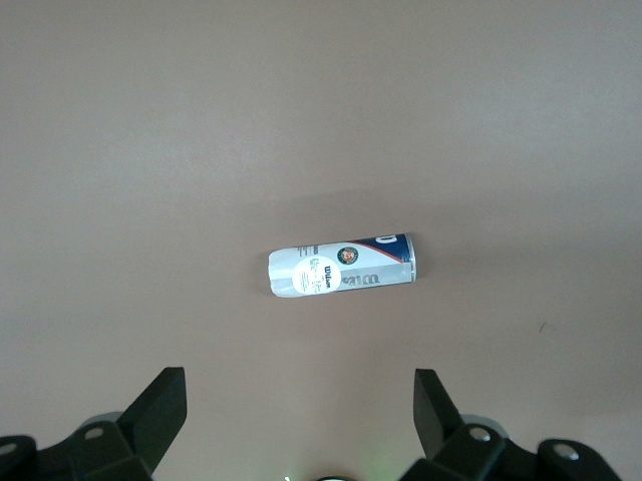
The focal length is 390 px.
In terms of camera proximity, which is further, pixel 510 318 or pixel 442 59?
pixel 510 318

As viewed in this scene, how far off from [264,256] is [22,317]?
416 mm

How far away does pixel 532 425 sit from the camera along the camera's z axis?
0.669m

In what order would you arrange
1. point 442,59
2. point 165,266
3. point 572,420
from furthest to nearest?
point 572,420
point 165,266
point 442,59

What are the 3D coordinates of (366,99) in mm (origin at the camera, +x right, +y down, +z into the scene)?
(63, -216, 576)

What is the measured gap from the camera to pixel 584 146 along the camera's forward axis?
0.586 metres

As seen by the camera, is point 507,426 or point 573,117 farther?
point 507,426

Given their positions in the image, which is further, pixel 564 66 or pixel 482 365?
pixel 482 365

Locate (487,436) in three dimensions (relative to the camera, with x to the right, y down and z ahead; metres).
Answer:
(0.043, 0.051, 0.103)

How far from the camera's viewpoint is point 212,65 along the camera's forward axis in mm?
566

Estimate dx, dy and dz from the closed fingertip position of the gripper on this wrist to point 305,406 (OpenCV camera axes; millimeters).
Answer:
(-22, 216, 503)

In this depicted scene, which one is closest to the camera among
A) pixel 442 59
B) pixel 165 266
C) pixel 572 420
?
pixel 442 59

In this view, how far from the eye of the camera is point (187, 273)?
62.6 centimetres

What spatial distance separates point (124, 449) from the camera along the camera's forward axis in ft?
0.319

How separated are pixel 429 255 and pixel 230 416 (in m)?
0.438

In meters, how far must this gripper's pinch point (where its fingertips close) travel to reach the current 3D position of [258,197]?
0.470

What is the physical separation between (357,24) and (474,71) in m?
0.185

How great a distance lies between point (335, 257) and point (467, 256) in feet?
0.715

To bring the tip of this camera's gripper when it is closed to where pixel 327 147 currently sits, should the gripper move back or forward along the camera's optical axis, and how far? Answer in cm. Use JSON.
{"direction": "forward", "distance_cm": 42.5}

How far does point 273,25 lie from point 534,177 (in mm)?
452

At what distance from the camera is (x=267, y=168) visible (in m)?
0.596

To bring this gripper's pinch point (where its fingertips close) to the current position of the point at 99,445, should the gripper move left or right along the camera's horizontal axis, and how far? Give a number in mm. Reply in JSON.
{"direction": "left", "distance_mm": 48}

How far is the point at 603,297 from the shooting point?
2.065 ft

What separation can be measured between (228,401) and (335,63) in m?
0.574

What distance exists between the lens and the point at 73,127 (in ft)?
1.919

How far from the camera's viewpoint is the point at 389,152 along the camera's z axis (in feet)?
1.933

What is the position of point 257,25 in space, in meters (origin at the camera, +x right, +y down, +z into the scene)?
(-0.096, -0.316, 0.556)
